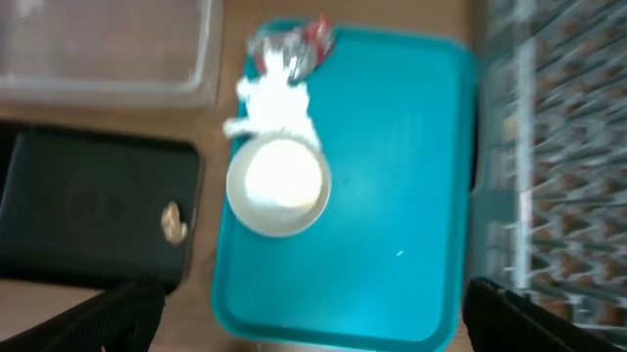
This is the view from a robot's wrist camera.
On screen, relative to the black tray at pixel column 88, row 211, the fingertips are lower.
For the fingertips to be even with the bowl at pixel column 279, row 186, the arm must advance 11.2 inches.
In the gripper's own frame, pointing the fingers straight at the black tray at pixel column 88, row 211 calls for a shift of 11.5 inches to the left and 5.8 inches down.
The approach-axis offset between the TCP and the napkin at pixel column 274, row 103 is 12.7 inches.
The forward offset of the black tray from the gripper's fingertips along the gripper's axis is 10.8 inches.
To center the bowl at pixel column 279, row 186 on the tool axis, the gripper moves 1.7 inches to the left and 4.6 inches down.
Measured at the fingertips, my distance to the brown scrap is 13.1 inches.
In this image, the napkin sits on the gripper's left.
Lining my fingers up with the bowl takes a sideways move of 1.7 inches to the left.
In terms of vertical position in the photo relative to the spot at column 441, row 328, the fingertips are further up.
